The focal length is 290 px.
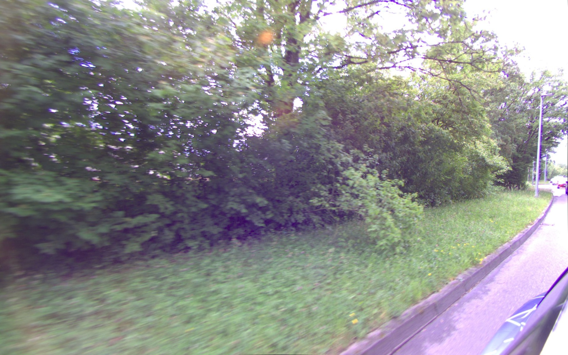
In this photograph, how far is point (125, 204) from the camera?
188 inches

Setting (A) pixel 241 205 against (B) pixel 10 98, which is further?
(A) pixel 241 205

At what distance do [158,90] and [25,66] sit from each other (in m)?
1.54

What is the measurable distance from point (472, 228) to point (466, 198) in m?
8.33

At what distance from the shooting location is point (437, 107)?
10138 mm

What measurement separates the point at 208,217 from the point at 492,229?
238 inches

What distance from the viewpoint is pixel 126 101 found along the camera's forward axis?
4.04 m

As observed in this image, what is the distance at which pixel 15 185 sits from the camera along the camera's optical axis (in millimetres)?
3180

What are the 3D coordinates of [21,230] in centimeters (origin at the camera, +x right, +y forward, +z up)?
(-341, 387, -71)

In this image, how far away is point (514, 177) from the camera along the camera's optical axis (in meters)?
27.1

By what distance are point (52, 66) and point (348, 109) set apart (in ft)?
20.8

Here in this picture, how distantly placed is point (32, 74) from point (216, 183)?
280 centimetres

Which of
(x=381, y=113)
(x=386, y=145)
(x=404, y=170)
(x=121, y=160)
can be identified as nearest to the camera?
(x=121, y=160)

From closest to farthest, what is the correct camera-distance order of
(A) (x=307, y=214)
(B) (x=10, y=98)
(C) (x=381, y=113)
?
1. (B) (x=10, y=98)
2. (A) (x=307, y=214)
3. (C) (x=381, y=113)

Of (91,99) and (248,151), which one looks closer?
(91,99)

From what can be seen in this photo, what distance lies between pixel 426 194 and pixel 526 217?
152 inches

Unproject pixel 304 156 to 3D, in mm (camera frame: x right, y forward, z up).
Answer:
(645, 7746, 444)

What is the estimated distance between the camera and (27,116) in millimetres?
3210

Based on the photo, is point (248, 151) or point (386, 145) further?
point (386, 145)

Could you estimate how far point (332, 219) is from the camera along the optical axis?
7459 millimetres

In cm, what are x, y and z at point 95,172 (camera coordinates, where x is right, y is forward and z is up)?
(-243, 387, 2)

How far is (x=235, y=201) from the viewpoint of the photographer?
554 cm

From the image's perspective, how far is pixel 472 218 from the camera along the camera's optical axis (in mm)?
7707
